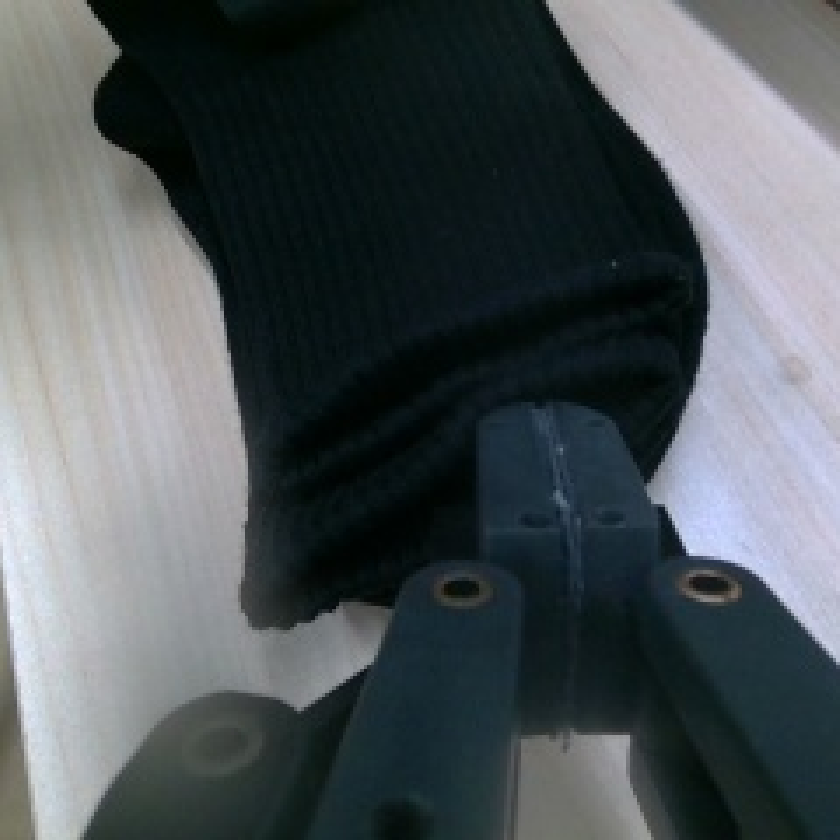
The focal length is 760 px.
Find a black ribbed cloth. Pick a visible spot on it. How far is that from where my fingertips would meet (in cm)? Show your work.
Where the fingertips would meet: pixel (534, 463), depth: about 11.2 cm
Black ribbed cloth: pixel (421, 194), depth: about 13.9 cm
Ahead = object depth - fingertip depth = 13.9 - 11.2 = 2.7 cm
Right of the fingertips: about -1.8 cm
Down from the fingertips: about -4.8 cm
Distance = sqrt(ahead^2 + right^2 + down^2) = sqrt(2.7^2 + (-1.8)^2 + (-4.8)^2) = 5.8 cm
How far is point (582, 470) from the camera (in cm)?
8.3
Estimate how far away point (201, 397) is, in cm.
15.6
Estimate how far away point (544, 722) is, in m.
0.08
